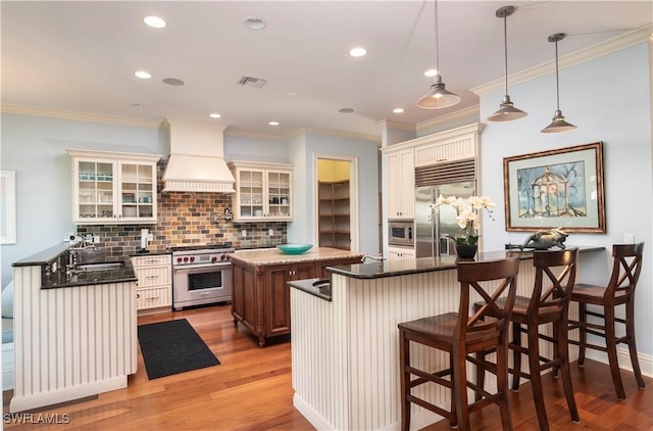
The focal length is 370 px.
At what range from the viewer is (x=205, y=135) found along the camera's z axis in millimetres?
5750

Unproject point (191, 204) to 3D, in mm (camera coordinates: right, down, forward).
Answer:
(-2193, -174, 6027)

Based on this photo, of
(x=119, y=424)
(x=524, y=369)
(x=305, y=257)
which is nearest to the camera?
(x=119, y=424)

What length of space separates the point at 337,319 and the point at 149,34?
2.65m

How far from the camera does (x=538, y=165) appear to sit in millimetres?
3719

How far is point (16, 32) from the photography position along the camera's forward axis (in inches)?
114

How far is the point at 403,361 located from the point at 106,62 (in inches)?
143

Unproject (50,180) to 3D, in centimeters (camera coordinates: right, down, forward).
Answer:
(-371, -47, 500)

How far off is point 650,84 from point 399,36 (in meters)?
2.05

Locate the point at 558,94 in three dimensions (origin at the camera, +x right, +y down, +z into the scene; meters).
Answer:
(2.23, -1.16, 3.57)

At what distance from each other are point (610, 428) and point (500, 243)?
6.90ft

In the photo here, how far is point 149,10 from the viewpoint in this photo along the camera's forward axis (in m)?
2.63

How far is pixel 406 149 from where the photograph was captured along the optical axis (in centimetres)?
524

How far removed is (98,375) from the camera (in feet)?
9.41

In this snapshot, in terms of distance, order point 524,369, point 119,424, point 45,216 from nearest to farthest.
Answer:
1. point 119,424
2. point 524,369
3. point 45,216

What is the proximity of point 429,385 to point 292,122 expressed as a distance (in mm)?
4366

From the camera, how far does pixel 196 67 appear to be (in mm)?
3625

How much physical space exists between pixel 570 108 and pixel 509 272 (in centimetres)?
245

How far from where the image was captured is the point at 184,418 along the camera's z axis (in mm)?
2525

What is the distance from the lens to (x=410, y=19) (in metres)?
2.79

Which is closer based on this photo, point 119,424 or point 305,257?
point 119,424

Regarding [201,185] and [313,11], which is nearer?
[313,11]

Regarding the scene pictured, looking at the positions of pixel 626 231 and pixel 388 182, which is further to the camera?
pixel 388 182
